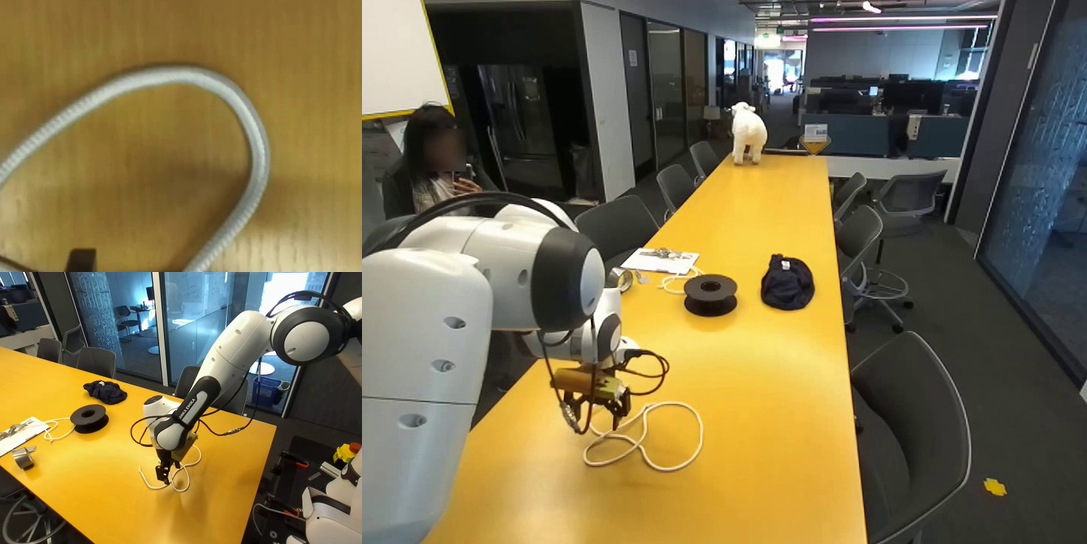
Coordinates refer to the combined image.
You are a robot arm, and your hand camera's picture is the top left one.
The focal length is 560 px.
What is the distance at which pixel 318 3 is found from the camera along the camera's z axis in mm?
212

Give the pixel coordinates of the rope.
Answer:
[156, 75]

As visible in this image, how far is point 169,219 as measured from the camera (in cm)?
20.9

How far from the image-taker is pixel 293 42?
212 millimetres

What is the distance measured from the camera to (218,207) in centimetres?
21.1

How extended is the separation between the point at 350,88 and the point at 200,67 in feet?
0.189

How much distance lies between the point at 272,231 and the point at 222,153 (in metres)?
0.036

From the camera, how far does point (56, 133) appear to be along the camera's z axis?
0.661 ft

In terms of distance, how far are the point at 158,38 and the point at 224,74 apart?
0.027 m

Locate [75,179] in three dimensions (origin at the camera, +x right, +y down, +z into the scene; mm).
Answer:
(-39, 16, 203)

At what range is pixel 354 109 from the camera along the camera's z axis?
216 millimetres

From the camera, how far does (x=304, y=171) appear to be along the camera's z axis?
8.45 inches

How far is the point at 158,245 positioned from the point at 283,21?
3.72 inches

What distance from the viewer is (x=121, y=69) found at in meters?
0.203

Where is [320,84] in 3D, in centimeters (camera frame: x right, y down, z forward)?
(5.1, -1.9, 21.4)
